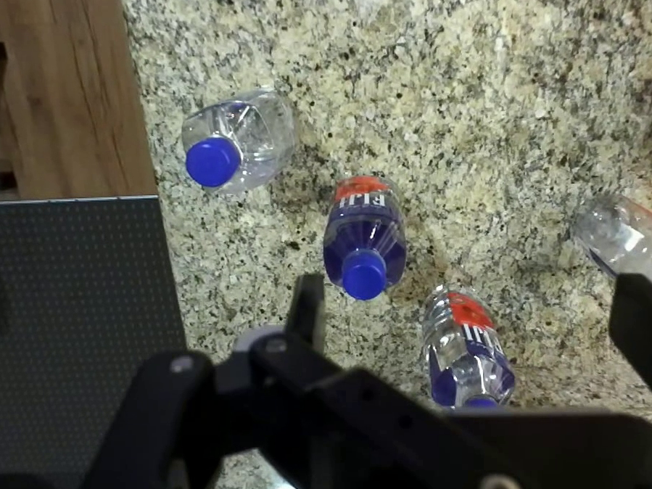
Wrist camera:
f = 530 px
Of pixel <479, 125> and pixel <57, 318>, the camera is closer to pixel <479, 125>.
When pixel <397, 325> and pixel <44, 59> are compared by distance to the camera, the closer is pixel <397, 325>.
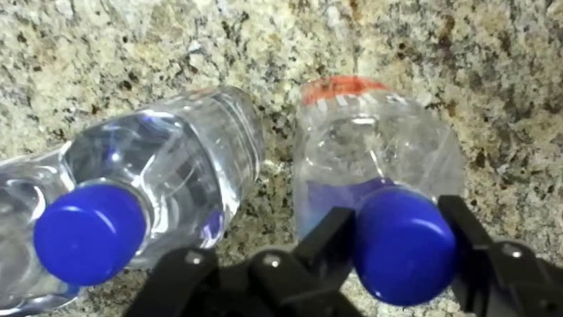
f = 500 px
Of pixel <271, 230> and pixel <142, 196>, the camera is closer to pixel <142, 196>.
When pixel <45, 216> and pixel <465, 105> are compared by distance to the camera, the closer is pixel <45, 216>.
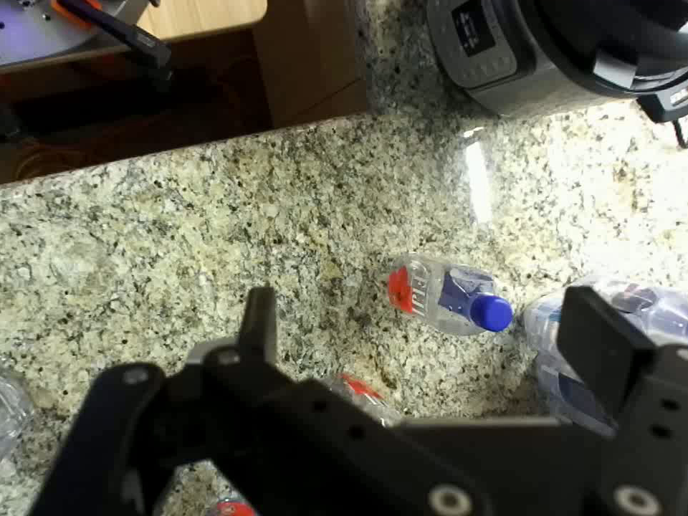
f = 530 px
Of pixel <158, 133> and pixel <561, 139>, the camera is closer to pixel <561, 139>.
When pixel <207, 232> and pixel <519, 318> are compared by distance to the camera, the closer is pixel <207, 232>.
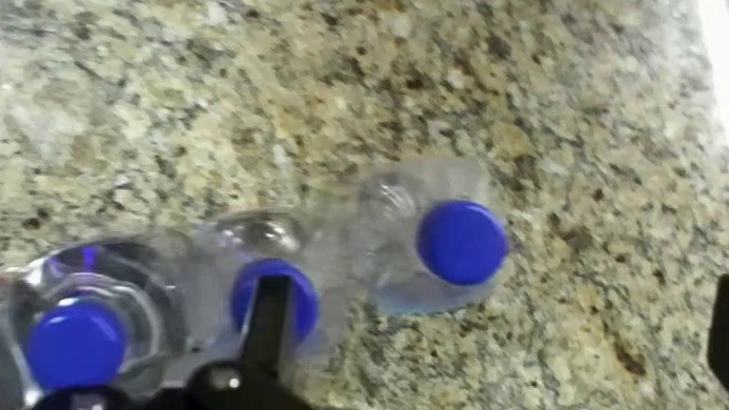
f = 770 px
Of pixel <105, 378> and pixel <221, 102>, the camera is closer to pixel <105, 378>.
